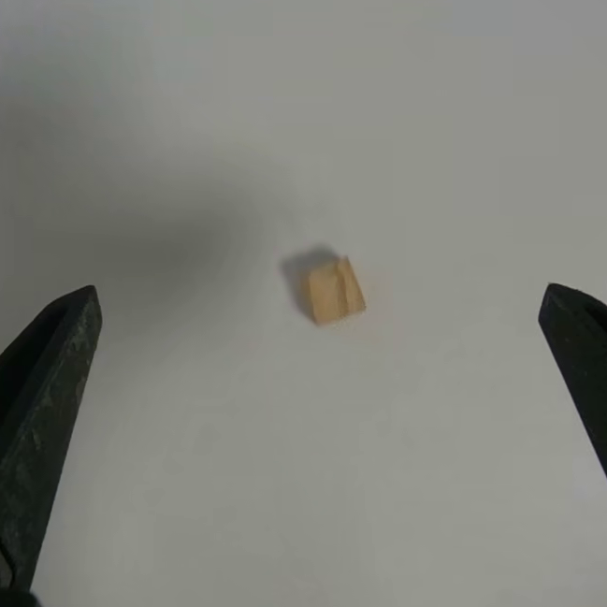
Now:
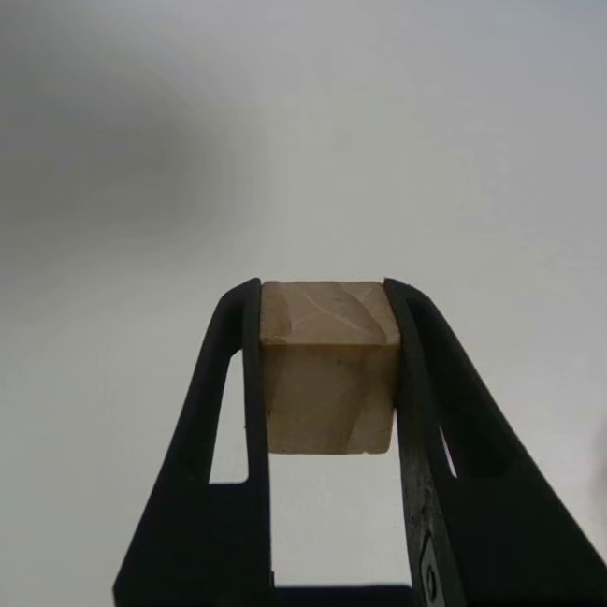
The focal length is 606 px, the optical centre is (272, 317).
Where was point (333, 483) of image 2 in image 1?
[422, 307]
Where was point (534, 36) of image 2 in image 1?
out of view
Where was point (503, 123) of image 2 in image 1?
[515, 11]
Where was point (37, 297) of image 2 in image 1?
[177, 191]
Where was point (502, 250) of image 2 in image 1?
[531, 103]
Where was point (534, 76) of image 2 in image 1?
out of view
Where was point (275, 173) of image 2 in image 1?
[346, 74]
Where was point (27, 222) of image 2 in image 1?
[167, 137]
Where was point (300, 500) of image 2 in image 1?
[396, 326]
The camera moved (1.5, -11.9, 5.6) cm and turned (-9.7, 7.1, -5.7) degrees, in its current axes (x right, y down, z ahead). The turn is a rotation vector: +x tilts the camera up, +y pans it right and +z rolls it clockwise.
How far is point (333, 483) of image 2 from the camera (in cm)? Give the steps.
Match in image 1: (422, 307)
Lens distortion: small
Corrected for the turn = (422, 307) rotated by (9.7, -7.1, 5.7) degrees = (351, 216)
Disparity in y = 216 - 483 = -267 px
Pixels from centre = 216 - 317 = -101 px
Depth = (focal length × move down - pixels from centre × move ahead) / disparity = (606 × (-11.9) - (-101) × 5.6) / (-267) = (-7211.4 - (-565.6)) / (-267) = -6645.8 / (-267) = 24.9 cm
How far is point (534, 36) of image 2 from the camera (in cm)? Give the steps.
Match in image 1: out of view, so can't triangulate
Depth by eye ≈ 22.7 cm
